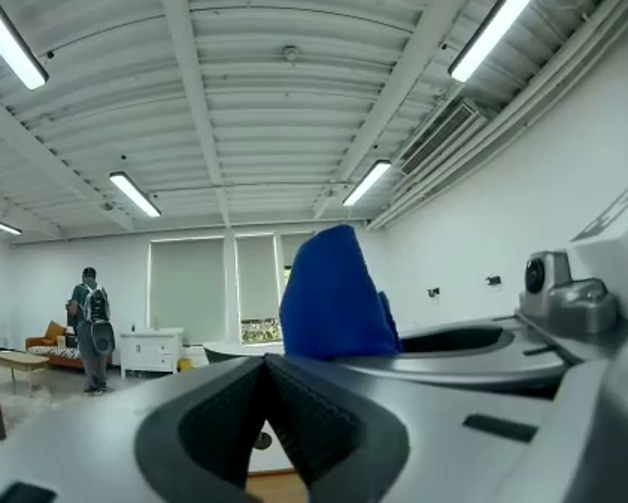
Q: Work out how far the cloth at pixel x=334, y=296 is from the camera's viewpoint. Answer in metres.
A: 0.1 m.
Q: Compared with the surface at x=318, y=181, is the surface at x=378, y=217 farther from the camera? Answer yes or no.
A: Yes.
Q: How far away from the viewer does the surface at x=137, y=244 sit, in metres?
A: 3.4 m.
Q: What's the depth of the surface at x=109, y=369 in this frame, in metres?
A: 2.6 m.
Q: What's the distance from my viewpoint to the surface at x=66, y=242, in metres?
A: 2.8 m.
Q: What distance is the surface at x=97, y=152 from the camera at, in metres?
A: 1.6 m.
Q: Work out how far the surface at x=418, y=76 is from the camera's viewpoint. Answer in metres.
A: 1.6 m.
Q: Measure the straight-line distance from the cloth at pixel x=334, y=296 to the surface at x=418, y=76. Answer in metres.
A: 2.3 m.
